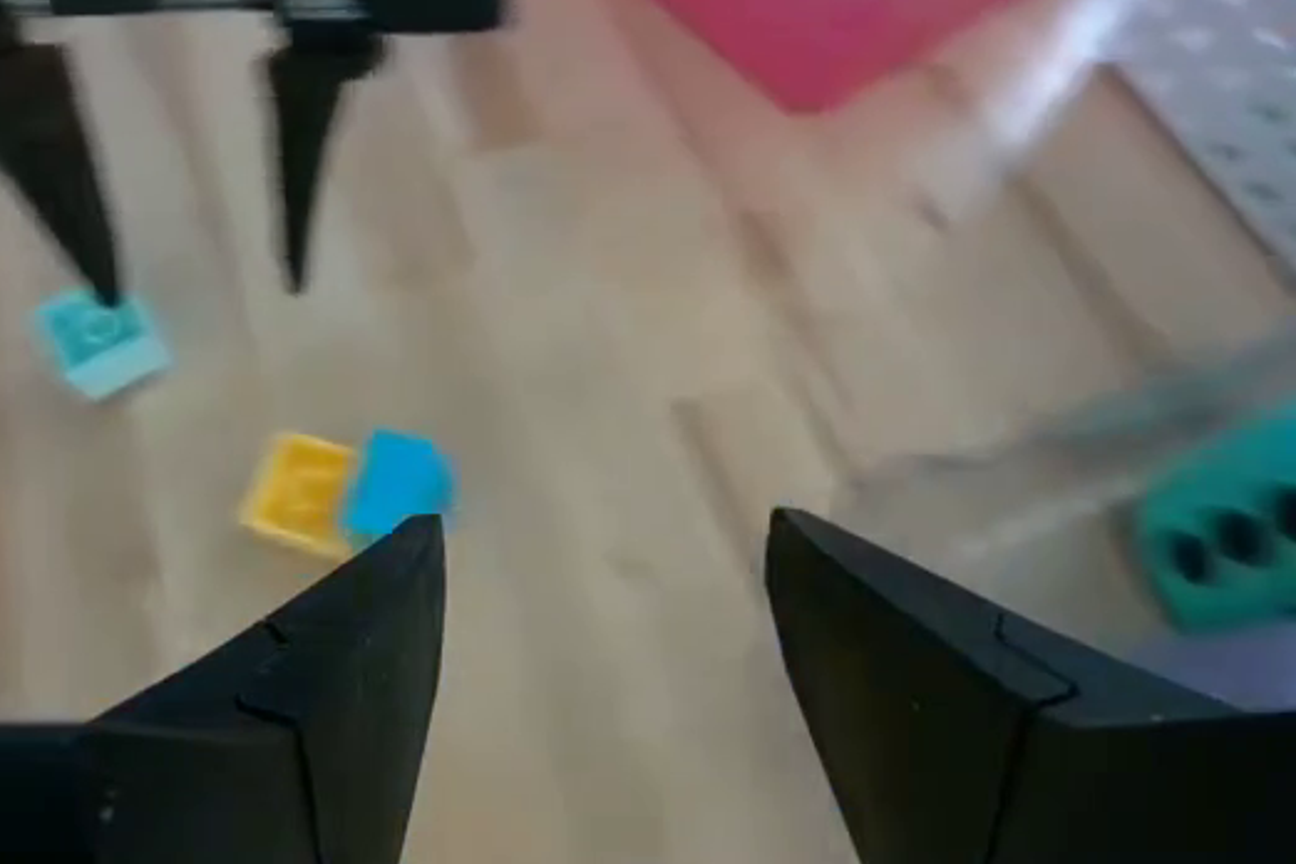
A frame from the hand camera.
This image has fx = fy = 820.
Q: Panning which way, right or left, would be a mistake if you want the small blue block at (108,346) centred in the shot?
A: Right.
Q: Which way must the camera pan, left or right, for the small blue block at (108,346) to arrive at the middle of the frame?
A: Left.
